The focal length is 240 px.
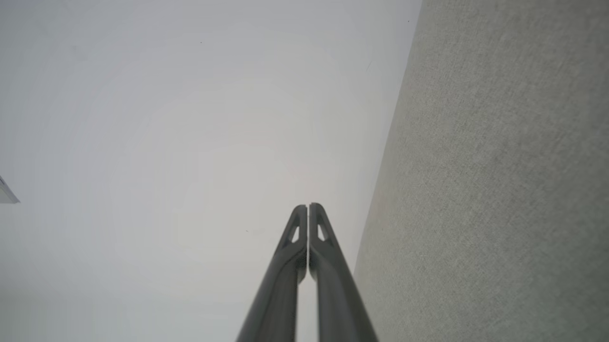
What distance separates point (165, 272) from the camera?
881 mm

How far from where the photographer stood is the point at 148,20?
1.527 ft

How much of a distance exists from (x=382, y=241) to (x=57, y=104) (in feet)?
2.576

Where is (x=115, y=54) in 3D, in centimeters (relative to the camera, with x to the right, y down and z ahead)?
(-41.0, -25.0, 49.9)

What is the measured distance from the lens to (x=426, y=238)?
0.808 ft

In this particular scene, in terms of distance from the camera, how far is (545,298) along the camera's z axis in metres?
0.126

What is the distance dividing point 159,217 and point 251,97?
493 mm

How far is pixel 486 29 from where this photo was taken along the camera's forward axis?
175mm

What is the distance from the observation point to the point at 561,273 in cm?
11.8

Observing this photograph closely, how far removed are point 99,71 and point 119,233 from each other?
1.705 ft

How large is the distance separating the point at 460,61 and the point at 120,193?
2.818 ft

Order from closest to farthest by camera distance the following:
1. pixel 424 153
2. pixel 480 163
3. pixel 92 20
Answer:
pixel 480 163 → pixel 424 153 → pixel 92 20

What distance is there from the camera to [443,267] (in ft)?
0.704

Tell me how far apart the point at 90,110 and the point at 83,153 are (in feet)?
0.462

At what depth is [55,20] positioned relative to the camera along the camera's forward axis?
17.52 inches

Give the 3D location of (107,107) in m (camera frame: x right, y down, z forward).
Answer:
(-0.477, -0.151, 0.560)

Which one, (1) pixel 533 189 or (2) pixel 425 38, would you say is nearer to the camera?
(1) pixel 533 189

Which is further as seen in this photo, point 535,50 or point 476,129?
point 476,129

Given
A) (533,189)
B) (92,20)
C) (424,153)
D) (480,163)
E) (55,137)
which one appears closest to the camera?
(533,189)

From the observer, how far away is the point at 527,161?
0.453 feet

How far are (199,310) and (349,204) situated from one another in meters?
0.728

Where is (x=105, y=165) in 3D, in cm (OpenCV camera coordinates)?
(-55.2, -1.1, 64.3)
